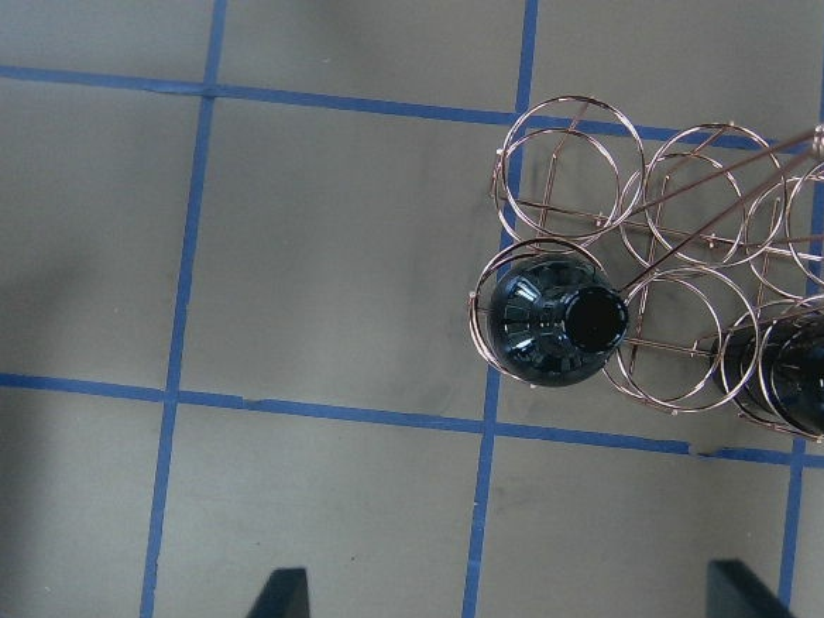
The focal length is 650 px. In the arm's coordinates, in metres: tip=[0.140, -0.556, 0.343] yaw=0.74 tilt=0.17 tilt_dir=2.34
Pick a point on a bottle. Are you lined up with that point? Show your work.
Bottle: pixel (556, 313)
Going straight down, the gripper lands at: (475, 450)
Gap right in the image: about 0.028 m
Gap up in the image: about 0.076 m
Image right, in the arm's axes = (cos(yaw), sin(yaw)) = (cos(0.74), sin(0.74)) = (0.738, 0.674)
Image up, in the arm's axes = (-sin(yaw), cos(yaw)) = (-0.674, 0.738)
Move = gap right * image right + gap up * image up = 0.028 * (0.738, 0.674) + 0.076 * (-0.674, 0.738) = (-0.031, 0.075) m
New position = tip + move = (0.140, -0.556) + (-0.031, 0.075) = (0.109, -0.481) m
Length of the move = sqrt((-0.031)^2 + 0.075^2) = 0.081 m
Lined up (within 0.02 m)? 0.081 >= 0.02, so no
